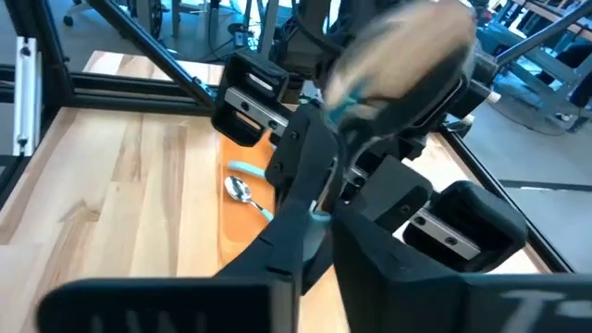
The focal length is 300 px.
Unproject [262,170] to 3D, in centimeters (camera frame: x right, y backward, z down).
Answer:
(-5.0, -46.3, 0.8)

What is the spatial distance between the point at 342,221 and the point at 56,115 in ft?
1.735

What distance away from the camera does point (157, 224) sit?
36.5cm

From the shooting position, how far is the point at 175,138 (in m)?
0.477

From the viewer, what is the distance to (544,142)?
277.0 centimetres

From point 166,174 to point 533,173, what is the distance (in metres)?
2.806

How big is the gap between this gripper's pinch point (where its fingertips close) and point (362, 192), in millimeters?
49

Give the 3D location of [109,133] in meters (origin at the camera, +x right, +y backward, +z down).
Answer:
(-0.277, -0.450, -0.047)

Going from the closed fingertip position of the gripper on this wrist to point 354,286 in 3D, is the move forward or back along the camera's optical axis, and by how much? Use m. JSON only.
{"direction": "back", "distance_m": 0.030}

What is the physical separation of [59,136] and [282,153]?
1.360 feet

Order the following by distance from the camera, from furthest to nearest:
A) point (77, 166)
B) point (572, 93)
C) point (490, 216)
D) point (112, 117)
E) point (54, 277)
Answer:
point (572, 93)
point (112, 117)
point (77, 166)
point (54, 277)
point (490, 216)

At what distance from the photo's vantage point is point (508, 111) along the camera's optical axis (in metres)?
3.122

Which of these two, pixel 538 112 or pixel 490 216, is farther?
pixel 538 112

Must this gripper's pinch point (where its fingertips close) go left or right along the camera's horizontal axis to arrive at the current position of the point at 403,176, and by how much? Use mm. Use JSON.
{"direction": "right", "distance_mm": 42}

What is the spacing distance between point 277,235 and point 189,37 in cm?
248.7

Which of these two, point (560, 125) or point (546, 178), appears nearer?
point (546, 178)

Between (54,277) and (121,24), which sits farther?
(121,24)

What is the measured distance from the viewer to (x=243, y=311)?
0.034 meters

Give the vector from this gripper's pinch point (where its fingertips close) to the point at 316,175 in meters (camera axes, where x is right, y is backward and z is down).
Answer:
(0.000, -0.032, -0.014)

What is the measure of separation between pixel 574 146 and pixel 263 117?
3822 mm

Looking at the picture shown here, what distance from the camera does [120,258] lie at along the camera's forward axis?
1.068ft

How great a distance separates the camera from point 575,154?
274.3 centimetres

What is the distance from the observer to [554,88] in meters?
2.955

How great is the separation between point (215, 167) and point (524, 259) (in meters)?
0.495

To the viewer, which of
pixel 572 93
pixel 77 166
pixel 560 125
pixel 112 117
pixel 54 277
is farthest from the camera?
pixel 560 125

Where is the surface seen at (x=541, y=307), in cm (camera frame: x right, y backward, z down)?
(2.9, -3.6, 1.7)

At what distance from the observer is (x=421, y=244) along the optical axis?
7.22 inches
